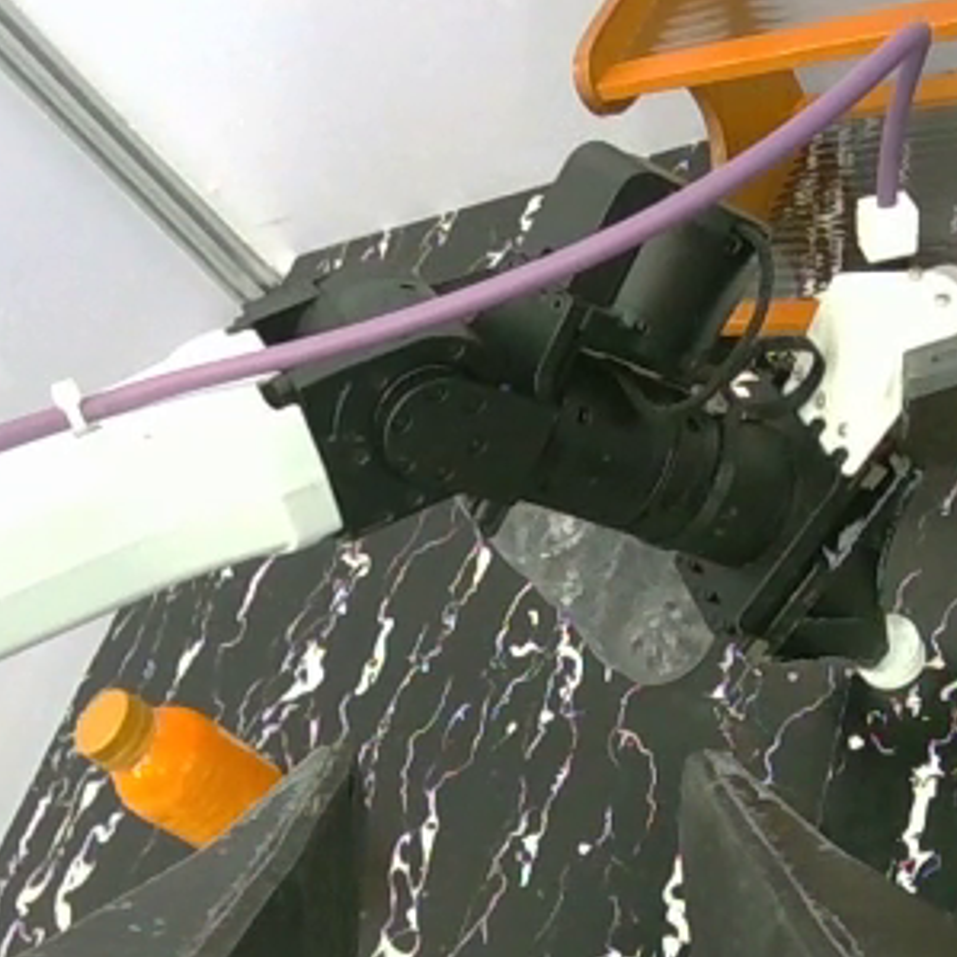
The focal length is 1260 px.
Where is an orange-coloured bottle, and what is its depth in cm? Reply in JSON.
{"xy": [187, 779], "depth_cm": 66.9}
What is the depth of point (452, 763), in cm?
67.0
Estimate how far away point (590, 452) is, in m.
0.41
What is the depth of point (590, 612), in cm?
58.7
